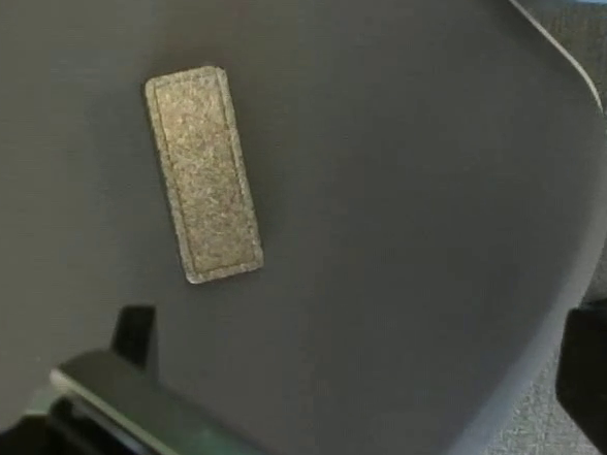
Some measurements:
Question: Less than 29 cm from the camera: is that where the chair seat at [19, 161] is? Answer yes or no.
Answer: No.

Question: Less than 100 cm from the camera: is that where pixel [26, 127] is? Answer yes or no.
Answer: Yes.

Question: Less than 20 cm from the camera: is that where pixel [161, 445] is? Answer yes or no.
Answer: Yes.

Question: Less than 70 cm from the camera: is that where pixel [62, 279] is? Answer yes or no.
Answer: Yes.

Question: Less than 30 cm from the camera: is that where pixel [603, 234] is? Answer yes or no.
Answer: No.

